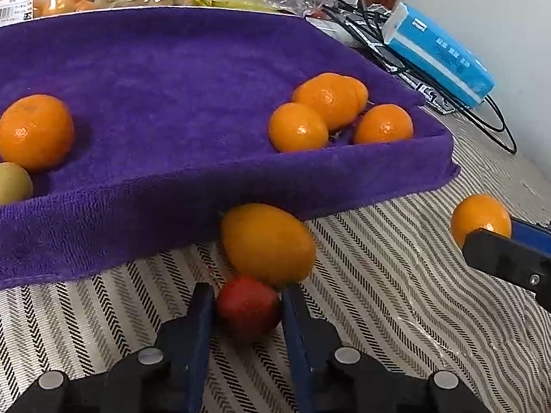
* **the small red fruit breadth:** 2.3 cm
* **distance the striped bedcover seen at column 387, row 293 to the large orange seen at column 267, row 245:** 7.4 cm
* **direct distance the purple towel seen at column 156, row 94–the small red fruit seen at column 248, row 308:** 15.8 cm
